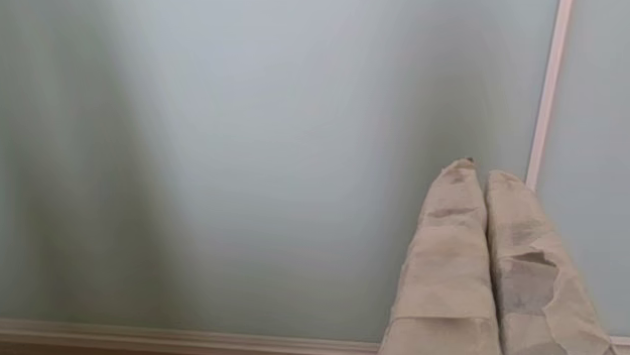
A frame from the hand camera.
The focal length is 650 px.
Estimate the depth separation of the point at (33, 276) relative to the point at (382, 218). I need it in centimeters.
~14.2cm.
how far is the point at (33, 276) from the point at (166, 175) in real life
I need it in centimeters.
~26.2cm.
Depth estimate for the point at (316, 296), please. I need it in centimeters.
~83.2cm.
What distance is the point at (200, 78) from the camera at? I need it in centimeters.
~69.3cm.
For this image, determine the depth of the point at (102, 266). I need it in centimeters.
~85.9cm.
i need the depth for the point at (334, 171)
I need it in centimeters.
~72.5cm.
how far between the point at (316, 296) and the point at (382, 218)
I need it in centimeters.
~15.3cm.
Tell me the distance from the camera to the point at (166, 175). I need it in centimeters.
~76.7cm.
